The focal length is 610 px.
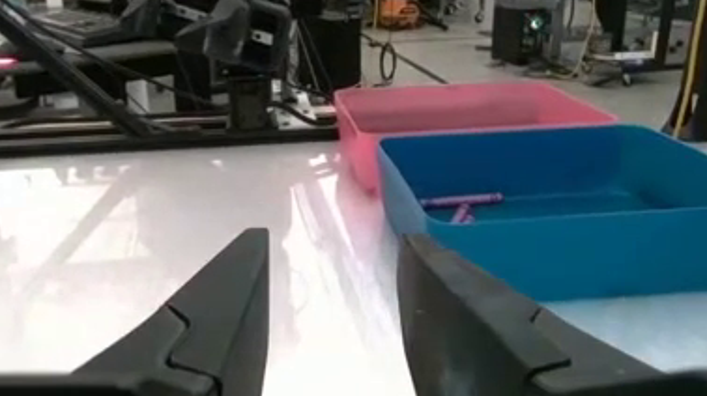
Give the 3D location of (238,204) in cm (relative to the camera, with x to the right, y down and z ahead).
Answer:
(-12.7, 0.7, 65.5)

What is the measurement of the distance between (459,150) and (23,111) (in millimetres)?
632

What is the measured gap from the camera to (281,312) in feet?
1.57

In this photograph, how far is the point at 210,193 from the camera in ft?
2.22

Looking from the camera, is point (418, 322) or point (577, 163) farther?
point (577, 163)

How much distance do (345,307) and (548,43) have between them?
3.82 meters

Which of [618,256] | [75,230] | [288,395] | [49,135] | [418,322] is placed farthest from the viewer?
[49,135]

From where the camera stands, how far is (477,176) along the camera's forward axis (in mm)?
677

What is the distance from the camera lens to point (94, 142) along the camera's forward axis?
0.79 m

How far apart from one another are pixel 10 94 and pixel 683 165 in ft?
2.74

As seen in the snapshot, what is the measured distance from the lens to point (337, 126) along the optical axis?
0.82m

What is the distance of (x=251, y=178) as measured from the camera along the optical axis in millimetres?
720

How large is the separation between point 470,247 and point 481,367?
0.38 metres

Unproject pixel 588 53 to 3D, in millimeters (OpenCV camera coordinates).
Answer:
(1381, -872, 3769)

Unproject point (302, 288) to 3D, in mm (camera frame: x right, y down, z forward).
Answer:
(-45, 75, 511)

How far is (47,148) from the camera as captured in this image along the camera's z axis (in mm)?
776

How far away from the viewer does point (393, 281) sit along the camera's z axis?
100 mm

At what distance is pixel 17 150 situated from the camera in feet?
2.52

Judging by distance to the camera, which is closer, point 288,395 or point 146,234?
point 288,395

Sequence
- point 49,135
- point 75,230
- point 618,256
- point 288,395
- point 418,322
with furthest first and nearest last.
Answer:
point 49,135
point 75,230
point 618,256
point 288,395
point 418,322

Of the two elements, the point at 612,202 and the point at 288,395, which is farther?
the point at 612,202

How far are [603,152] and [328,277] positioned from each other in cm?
35.2

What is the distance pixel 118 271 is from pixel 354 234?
22.4 cm
